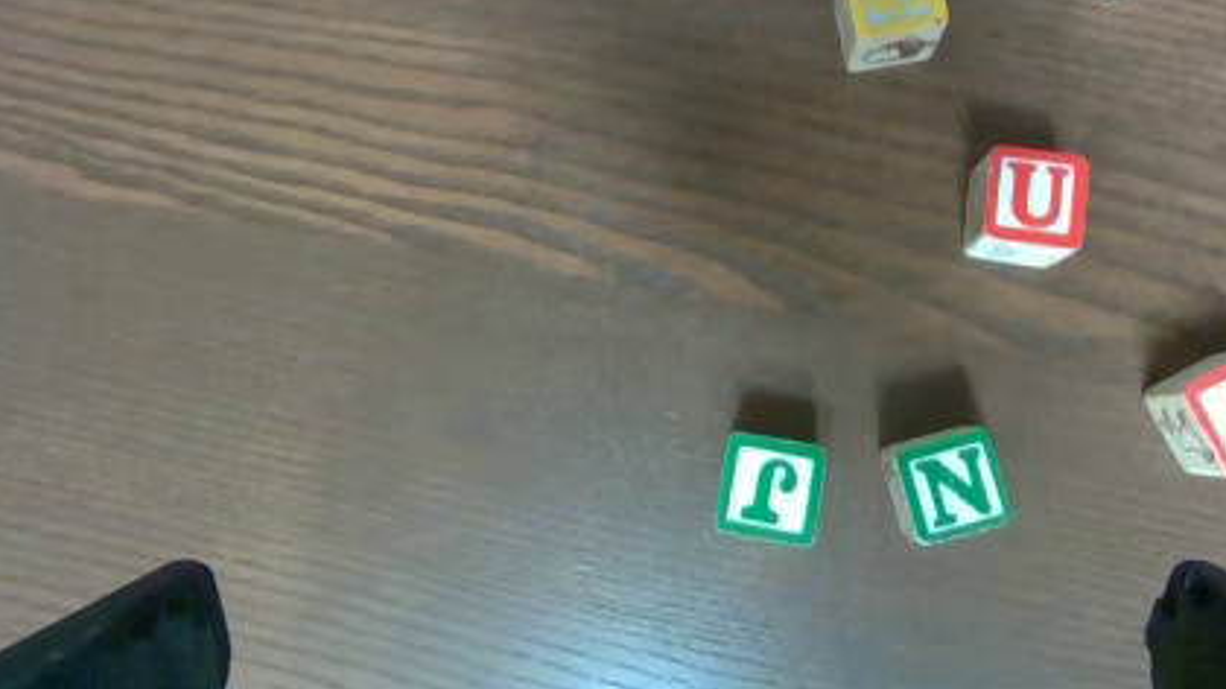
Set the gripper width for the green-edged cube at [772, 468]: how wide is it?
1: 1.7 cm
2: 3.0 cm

2

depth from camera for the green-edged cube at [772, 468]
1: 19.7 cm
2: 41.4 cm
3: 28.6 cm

3

